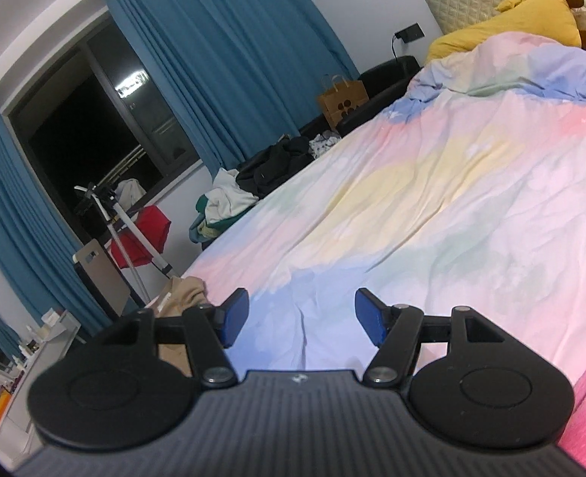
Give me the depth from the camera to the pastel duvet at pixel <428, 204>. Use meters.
0.389 m.
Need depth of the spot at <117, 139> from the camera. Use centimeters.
168.5 cm.
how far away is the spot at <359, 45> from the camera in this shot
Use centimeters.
156.6 cm.
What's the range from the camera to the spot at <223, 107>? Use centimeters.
160.4 cm.
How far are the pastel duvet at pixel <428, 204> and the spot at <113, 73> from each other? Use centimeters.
215.1 cm.
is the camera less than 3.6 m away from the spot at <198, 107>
Yes.
